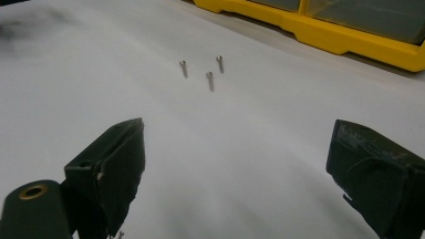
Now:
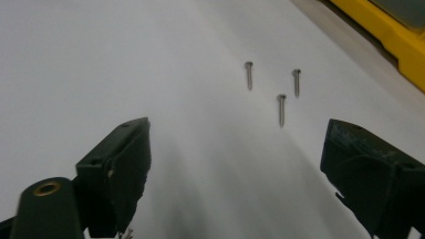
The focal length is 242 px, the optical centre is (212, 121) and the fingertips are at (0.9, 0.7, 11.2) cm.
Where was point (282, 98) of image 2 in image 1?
[210, 75]
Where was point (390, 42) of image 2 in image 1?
[284, 24]
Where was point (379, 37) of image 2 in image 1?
[276, 23]
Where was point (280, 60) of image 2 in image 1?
[206, 55]
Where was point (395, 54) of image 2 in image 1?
[290, 30]
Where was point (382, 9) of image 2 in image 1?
[271, 6]
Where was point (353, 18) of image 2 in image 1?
[256, 18]
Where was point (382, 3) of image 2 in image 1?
[267, 2]
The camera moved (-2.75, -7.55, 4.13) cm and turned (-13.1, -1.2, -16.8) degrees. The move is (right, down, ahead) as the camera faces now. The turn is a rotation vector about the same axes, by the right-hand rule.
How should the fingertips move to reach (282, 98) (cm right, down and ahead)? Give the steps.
Same point in image 1: (210, 75)
Lens distortion: small
Without the rotation = (210, 75) rotated by (13.1, 1.2, 16.8) degrees = (238, 17)
Shift in y = 17 - 98 = -81 px
Pixels from centre = 17 - 121 = -104 px
Depth = (focal length * move down - pixels from centre * move ahead) / shift = (242 * (-7.55) - (-104) * 4.13) / (-81) = (-1827.1 - (-429.52)) / (-81) = -1397.58 / (-81) = 17.3 cm
Right of the camera = (x - centre x) * depth / focal length = (282 - 212) * 17.3 / 242 = 5.0 cm
Down from the camera = (y - centre y) * depth / focal length = (98 - 121) * 17.3 / 242 = -1.6 cm
From the fingertips = (right, down, depth) - fingertips = (5.0, -1.6, 17.3) - (0.9, 0.7, 11.2) = (4.1, -2.3, 6.1) cm
Between the fingers? no
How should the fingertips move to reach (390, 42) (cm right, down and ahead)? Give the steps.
Same point in image 1: (284, 24)
Lens distortion: small
Without the rotation = (284, 24) rotated by (13.1, 1.2, 16.8) degrees = (335, -18)
Shift in y = -18 - 42 = -60 px
Pixels from centre = -18 - 121 = -139 px
Depth = (focal length * move down - pixels from centre * move ahead) / shift = (242 * (-7.55) - (-139) * 4.13) / (-60) = (-1827.1 - (-574.07)) / (-60) = -1253.03 / (-60) = 20.9 cm
Right of the camera: about 15.6 cm
Down from the camera: about -6.9 cm
From the fingertips = (right, down, depth) - fingertips = (15.6, -6.9, 20.9) - (0.9, 0.7, 11.2) = (14.7, -7.6, 9.7) cm
Between the fingers? no
